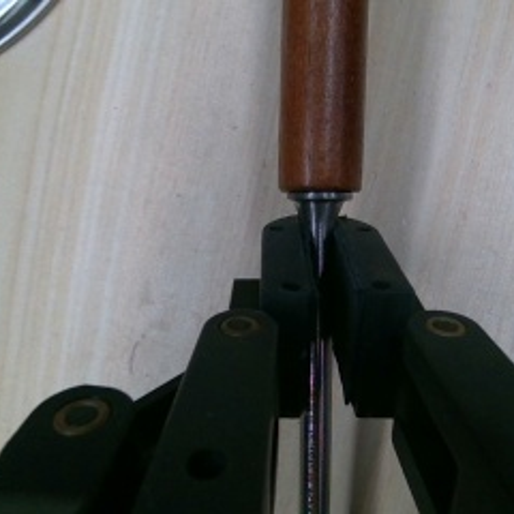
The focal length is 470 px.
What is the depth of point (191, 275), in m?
0.136
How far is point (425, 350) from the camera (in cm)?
6.9
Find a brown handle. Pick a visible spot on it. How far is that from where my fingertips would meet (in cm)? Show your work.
Where the fingertips would meet: at (326, 265), depth ≈ 11.2 cm
Brown handle: at (324, 31), depth ≈ 8.9 cm
Ahead = object depth − fingertip depth = 8.9 − 11.2 = -2.3 cm
Right of the fingertips ≈ -0.2 cm
Down from the fingertips ≈ -4.5 cm
Distance = √(ahead² + right² + down²) = √((-2.3)² + (-0.2)² + (-4.5)²) = 5.1 cm
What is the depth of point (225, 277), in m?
0.134
